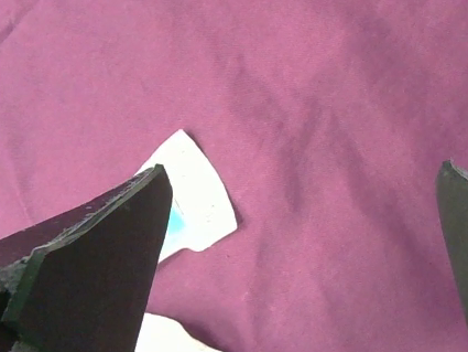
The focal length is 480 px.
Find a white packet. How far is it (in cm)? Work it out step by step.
Position in the image: (204, 221)
Endpoints: (170, 137), (200, 250)
Span in pixels = √((200 - 170)² + (250 - 137)²) = 117 px
Physical span ≈ 6.0 cm
Depth = focal length × physical span / span in pixels = 480 × 6.0 / 117 = 24.6 cm
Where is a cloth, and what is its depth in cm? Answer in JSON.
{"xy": [379, 17], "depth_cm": 22.6}
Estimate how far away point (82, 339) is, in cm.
9.1
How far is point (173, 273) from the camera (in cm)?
24.8
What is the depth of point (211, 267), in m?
0.242
